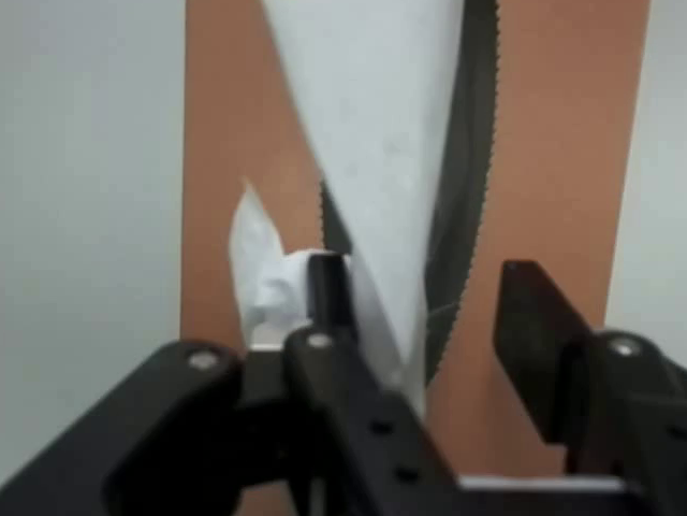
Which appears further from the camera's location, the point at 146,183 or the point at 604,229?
the point at 146,183

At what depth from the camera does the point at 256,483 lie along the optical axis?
0.405 ft

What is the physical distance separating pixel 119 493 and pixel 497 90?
0.468 feet

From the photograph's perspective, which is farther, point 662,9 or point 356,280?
point 662,9

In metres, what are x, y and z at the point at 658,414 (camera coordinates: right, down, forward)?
(0.040, 0.020, 0.105)

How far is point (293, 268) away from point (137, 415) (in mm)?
75

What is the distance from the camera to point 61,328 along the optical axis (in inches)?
13.38

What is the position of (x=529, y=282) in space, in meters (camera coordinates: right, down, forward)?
(0.036, 0.005, 0.159)

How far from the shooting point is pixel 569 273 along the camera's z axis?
21.2 cm

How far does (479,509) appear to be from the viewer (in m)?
0.083

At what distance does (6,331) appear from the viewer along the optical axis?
33.9 cm

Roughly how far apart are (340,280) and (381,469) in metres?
0.065

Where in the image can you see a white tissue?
[382,79]

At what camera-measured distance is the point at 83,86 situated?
313 millimetres

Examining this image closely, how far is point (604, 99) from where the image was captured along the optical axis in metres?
0.201

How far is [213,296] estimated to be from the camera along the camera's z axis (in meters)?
0.207

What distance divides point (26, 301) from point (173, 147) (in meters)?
0.095

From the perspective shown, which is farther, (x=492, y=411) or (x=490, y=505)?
(x=492, y=411)
